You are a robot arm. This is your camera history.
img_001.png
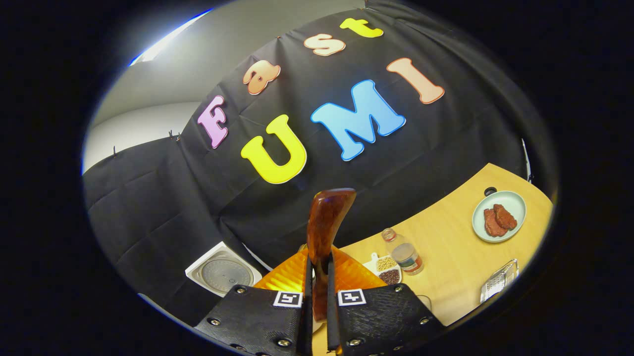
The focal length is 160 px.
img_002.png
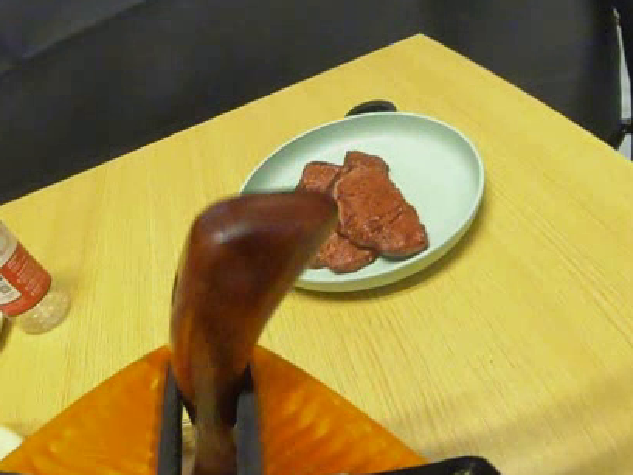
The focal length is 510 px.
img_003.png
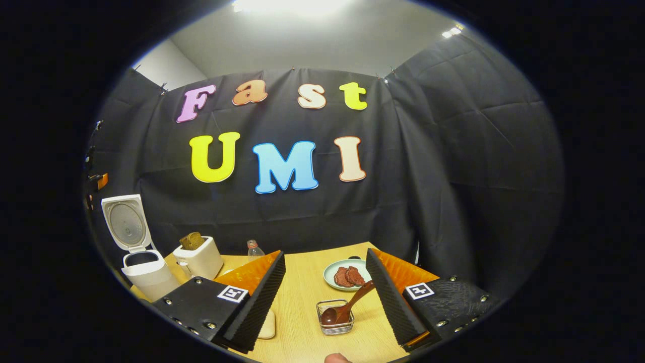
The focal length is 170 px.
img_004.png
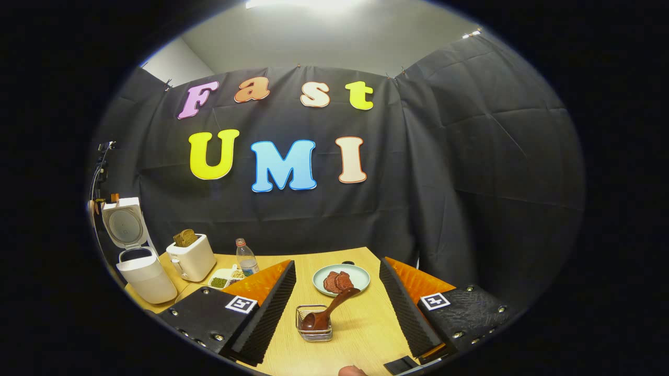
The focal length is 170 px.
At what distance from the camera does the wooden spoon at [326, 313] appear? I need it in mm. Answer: 249 millimeters
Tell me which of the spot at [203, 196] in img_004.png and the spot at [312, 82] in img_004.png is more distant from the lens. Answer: the spot at [312, 82] in img_004.png
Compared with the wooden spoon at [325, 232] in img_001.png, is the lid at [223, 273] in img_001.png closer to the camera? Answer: no
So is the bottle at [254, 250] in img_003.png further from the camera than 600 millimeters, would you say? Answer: no
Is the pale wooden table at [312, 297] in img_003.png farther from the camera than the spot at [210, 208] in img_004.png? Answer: no
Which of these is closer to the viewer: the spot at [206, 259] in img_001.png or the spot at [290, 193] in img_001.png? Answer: the spot at [206, 259] in img_001.png
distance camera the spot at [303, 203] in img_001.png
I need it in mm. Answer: 825 millimeters
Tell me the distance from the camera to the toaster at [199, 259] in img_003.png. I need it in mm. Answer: 392 millimeters
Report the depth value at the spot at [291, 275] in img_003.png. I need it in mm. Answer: 534 millimeters
